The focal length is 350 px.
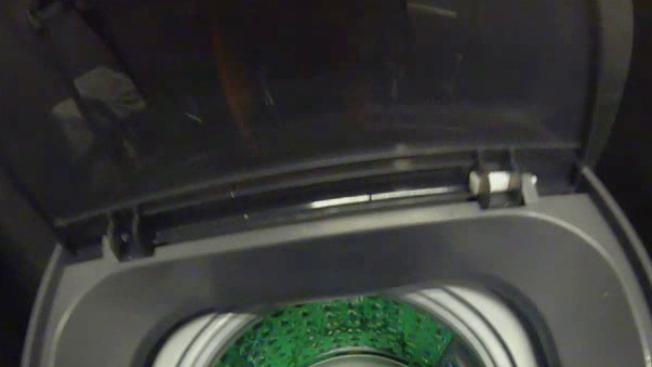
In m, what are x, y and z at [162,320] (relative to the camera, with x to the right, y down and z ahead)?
(-0.115, 0.104, 0.205)

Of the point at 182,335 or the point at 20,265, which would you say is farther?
the point at 20,265

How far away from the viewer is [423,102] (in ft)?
0.610

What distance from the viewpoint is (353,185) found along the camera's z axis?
204mm

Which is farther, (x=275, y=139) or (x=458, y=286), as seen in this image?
(x=458, y=286)

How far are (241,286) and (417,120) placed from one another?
153 millimetres

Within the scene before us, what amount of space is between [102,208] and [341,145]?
0.167 meters

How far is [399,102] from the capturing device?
18.6cm

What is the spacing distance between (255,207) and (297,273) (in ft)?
0.170

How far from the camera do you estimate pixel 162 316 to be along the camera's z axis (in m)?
0.203

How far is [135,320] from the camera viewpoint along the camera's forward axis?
189 millimetres

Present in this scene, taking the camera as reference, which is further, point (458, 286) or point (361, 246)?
point (458, 286)

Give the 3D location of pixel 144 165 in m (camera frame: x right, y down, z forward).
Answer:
(-0.110, -0.019, 0.195)

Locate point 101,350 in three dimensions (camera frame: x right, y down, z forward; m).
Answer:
(-0.143, 0.110, 0.160)

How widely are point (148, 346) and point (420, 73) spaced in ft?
0.873

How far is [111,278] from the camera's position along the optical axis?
0.175 metres

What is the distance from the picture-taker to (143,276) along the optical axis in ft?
0.600

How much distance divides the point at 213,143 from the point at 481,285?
0.656 feet

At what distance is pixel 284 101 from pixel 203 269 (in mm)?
118

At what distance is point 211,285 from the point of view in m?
0.195

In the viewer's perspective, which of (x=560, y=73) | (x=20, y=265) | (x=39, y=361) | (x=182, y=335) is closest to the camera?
(x=39, y=361)

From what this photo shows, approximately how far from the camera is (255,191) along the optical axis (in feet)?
0.668

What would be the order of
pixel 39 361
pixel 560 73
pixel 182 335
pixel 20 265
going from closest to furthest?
pixel 39 361 < pixel 560 73 < pixel 182 335 < pixel 20 265
